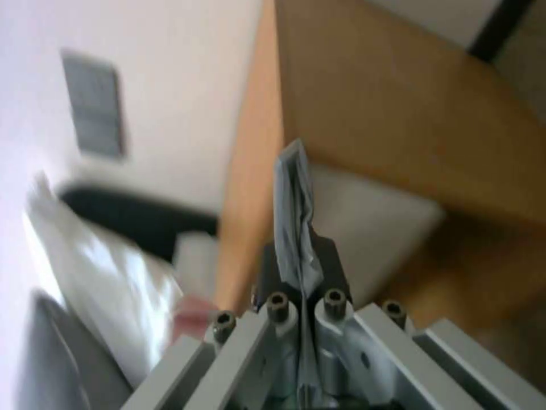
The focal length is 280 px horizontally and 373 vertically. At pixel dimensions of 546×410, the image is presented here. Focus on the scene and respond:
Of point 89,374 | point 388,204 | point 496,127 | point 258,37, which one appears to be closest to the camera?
point 388,204

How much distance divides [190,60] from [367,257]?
40.6 centimetres

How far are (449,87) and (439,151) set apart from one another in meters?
0.154

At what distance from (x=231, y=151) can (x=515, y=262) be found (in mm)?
515

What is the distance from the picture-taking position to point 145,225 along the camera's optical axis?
2.243 ft

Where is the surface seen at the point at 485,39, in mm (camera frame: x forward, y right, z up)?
(502, 388, 230)

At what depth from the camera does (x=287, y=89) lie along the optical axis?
24.5 centimetres

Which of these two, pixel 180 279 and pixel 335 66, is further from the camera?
pixel 180 279

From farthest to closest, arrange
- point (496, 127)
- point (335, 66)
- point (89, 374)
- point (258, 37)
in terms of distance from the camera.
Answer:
point (89, 374)
point (258, 37)
point (496, 127)
point (335, 66)

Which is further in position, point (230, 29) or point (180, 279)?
point (180, 279)

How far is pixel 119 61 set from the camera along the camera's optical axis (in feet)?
1.628

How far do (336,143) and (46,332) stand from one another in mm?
641

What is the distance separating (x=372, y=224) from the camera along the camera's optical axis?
0.249 m

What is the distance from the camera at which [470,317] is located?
42.6 cm

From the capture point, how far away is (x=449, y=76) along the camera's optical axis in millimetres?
408

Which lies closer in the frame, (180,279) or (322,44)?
(322,44)

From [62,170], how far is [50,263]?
6.28 inches

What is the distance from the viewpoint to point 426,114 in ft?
1.031

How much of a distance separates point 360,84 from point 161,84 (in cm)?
38.9

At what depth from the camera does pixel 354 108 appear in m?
0.266

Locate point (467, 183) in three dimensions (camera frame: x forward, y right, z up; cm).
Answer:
(26.8, 18.9, 1.7)

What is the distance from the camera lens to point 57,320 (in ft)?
1.861

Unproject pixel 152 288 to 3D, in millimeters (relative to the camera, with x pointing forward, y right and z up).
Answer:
(614, -271, -137)
